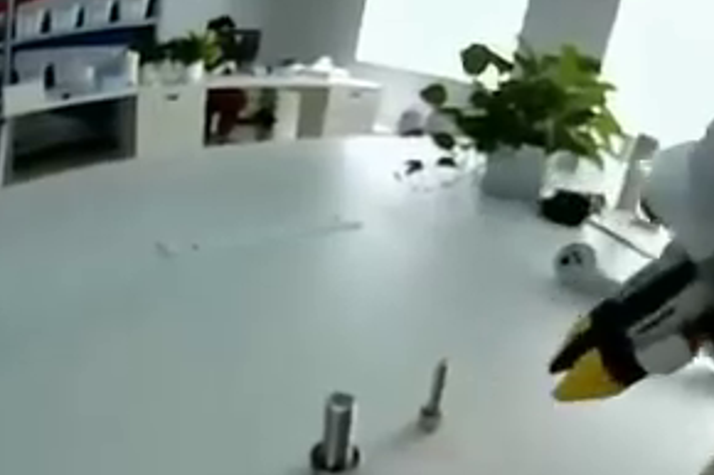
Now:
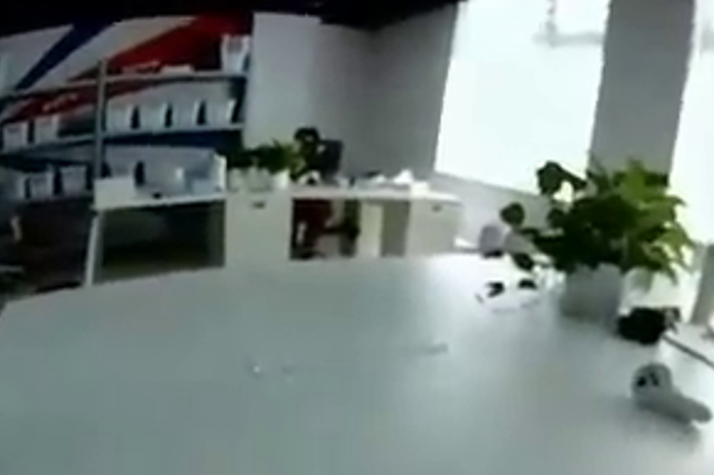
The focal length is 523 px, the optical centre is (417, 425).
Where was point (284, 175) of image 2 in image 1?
[198, 67]
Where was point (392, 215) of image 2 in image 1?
[310, 102]
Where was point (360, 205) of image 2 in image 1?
[277, 93]
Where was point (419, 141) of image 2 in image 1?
[341, 29]
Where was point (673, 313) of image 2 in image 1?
[598, 199]
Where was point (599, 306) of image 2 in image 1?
[522, 187]
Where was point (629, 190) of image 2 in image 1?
[559, 75]
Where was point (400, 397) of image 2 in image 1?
[312, 275]
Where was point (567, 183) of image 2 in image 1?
[493, 65]
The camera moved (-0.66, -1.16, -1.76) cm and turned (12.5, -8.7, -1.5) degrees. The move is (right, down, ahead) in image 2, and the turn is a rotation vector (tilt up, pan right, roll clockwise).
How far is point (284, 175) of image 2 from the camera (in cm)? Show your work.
Match in image 1: (198, 67)
Lens distortion: too large to triangulate
Depth by eye ≈ 323.7 cm
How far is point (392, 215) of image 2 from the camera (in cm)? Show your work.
Match in image 1: (310, 102)
Lens distortion: too large to triangulate
Depth by eye ≈ 345.1 cm
